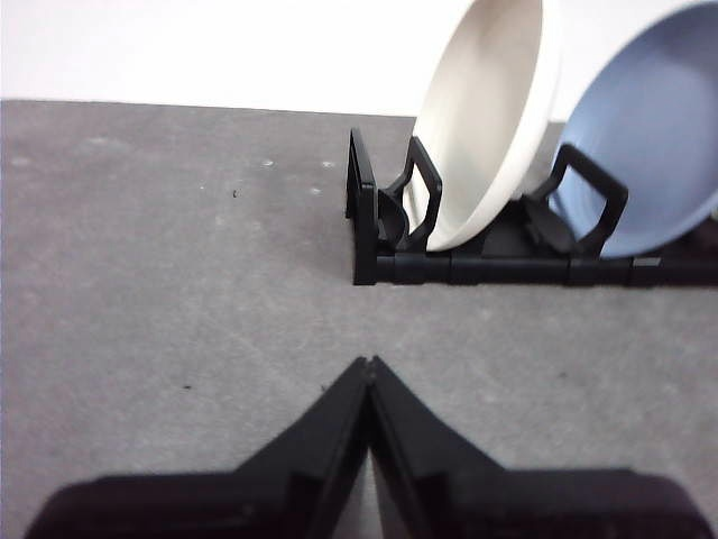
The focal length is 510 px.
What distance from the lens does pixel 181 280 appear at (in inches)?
14.25

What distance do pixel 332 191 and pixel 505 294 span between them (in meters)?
0.21

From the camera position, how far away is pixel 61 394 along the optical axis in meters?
0.27

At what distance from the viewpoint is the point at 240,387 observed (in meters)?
0.28

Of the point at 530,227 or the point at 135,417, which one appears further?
the point at 530,227

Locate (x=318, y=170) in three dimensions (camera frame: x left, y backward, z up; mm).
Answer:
(54, -554, 109)

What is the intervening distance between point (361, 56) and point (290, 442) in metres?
0.70

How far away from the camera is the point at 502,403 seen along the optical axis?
289 millimetres

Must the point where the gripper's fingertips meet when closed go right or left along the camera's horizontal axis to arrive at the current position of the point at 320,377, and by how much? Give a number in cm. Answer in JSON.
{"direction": "left", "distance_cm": 2.8}

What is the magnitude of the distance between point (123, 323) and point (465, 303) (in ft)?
0.74

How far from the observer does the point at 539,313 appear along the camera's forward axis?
0.36 metres

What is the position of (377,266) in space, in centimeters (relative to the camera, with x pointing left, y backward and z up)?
(-0.7, -37.3, 0.3)

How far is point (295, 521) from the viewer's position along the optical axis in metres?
0.06

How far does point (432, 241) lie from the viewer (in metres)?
0.37

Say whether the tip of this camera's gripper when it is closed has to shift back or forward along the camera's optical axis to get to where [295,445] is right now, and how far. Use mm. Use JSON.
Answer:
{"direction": "back", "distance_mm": 37}

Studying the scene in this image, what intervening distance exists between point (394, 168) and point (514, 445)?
37.3 centimetres

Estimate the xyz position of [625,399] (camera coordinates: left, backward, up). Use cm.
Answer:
(-15.0, -29.9, -7.5)

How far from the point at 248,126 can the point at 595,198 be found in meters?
0.43

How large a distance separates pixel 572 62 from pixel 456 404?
2.082 feet

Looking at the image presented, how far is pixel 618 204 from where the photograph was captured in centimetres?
36.9

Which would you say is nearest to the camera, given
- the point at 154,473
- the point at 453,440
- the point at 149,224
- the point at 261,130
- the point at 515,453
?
the point at 453,440

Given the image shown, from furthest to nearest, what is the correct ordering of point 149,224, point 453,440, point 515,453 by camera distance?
point 149,224, point 515,453, point 453,440

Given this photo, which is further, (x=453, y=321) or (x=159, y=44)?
(x=159, y=44)

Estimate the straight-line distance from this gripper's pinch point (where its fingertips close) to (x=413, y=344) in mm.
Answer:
205

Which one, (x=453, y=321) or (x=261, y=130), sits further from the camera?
(x=261, y=130)

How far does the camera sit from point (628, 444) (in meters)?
0.27

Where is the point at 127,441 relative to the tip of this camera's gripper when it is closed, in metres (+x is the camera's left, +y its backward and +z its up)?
(0.118, -0.126, -0.054)
